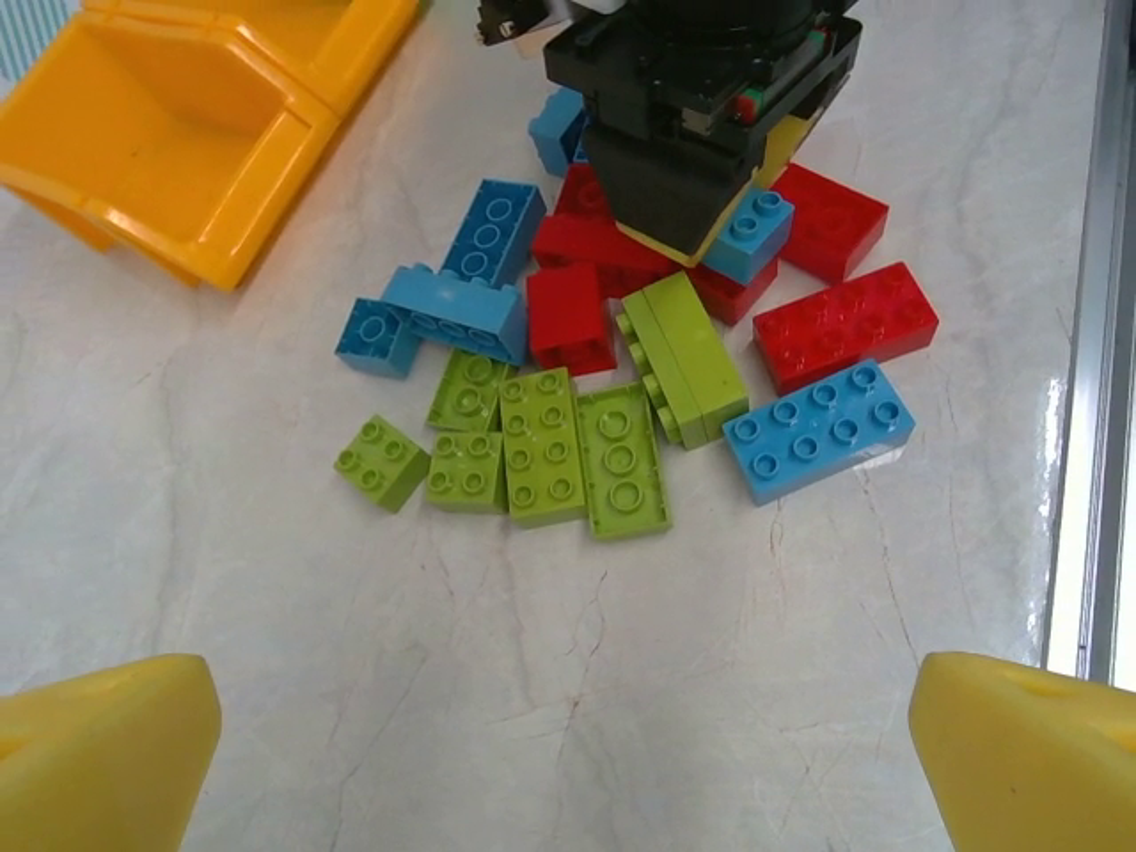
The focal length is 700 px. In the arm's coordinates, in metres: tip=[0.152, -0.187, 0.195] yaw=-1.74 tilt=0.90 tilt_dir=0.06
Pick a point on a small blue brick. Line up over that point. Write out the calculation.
Small blue brick: pixel (755, 231)
Spot straight below the gripper: (697, 717)
Gap right in the picture ≈ 0.041 m
Gap up in the picture ≈ 0.168 m
Picture right, in the arm's axes = (cos(yaw), sin(yaw)) = (cos(-1.74), sin(-1.74)) = (-0.168, -0.986)
Picture up, in the arm's axes = (-sin(yaw), cos(yaw)) = (0.986, -0.168)
Move = gap right · picture right + gap up · picture up = 0.041 · (-0.168, -0.986) + 0.168 · (0.986, -0.168) = (0.159, -0.069) m
New position = tip + move = (0.152, -0.187) + (0.159, -0.069) = (0.311, -0.256) m
Length of the move = √(0.159² + (-0.069)²) = 0.173 m
Lined up before moving (within 0.02 m)? 0.173 ≥ 0.02, so no
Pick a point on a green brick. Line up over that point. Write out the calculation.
Green brick: pixel (625, 487)
Spot straight below the gripper: (697, 717)
Gap right in the picture ≈ -0.021 m
Gap up in the picture ≈ 0.089 m
Picture right, in the arm's axes = (cos(yaw), sin(yaw)) = (cos(-1.74), sin(-1.74)) = (-0.168, -0.986)
Picture up, in the arm's axes = (-sin(yaw), cos(yaw)) = (0.986, -0.168)
Move = gap right · picture right + gap up · picture up = -0.021 · (-0.168, -0.986) + 0.089 · (0.986, -0.168) = (0.091, 0.006) m
New position = tip + move = (0.152, -0.187) + (0.091, 0.006) = (0.243, -0.181) m
Length of the move = √(0.091² + 0.006²) = 0.091 m
Lined up before moving (within 0.02 m)? 0.091 ≥ 0.02, so no
